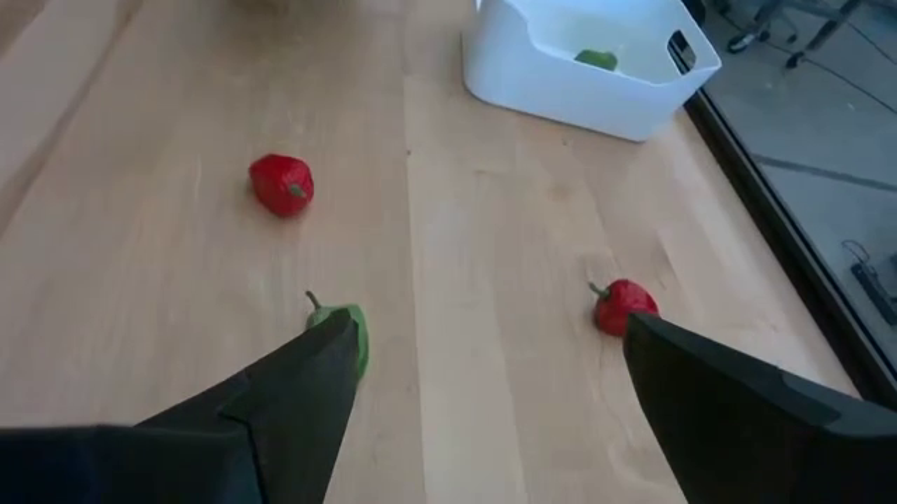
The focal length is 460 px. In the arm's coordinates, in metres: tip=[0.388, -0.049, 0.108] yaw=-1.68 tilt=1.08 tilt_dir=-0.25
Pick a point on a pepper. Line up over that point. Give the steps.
Pepper: at (624, 300)
Where the gripper would land: (406, 462)
Gap right in the image: about 0.112 m
Gap up in the image: about 0.088 m
Image right, in the arm's axes = (cos(yaw), sin(yaw)) = (cos(-1.68), sin(-1.68)) = (-0.109, -0.994)
Image up, in the arm's axes = (-sin(yaw), cos(yaw)) = (0.994, -0.109)
Move = gap right * image right + gap up * image up = 0.112 * (-0.109, -0.994) + 0.088 * (0.994, -0.109) = (0.075, -0.121) m
Goal = tip + move = (0.388, -0.049) + (0.075, -0.121) = (0.463, -0.170) m
Distance to move = sqrt(0.075^2 + (-0.121)^2) = 0.142 m
Lined up to begin with (within 0.02 m)? 0.142 >= 0.02, so no
